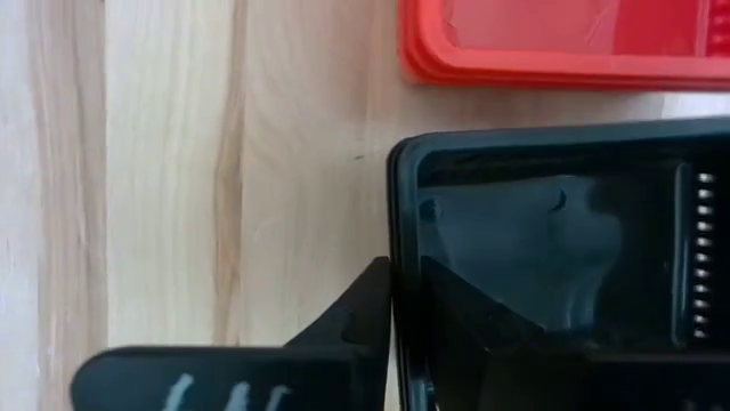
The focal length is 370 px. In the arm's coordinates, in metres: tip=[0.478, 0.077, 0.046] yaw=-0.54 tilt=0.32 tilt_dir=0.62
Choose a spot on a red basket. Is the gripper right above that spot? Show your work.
Red basket: pixel (642, 45)
Going straight down, the gripper lands at: (379, 247)
Error right in the picture ≈ 0.109 m
Error up in the picture ≈ 0.083 m
Picture right, in the arm's axes = (cos(yaw), sin(yaw)) = (cos(-0.54), sin(-0.54)) = (0.858, -0.514)
Picture up, in the arm's axes = (-sin(yaw), cos(yaw)) = (0.514, 0.858)
Move = error right × picture right + error up × picture up = 0.109 × (0.858, -0.514) + 0.083 × (0.514, 0.858) = (0.136, 0.015) m
New position = tip + move = (0.478, 0.077) + (0.136, 0.015) = (0.614, 0.092) m
Distance to move = √(0.136² + 0.015²) = 0.137 m
Lined up (within 0.02 m)? 0.137 ≥ 0.02, so no
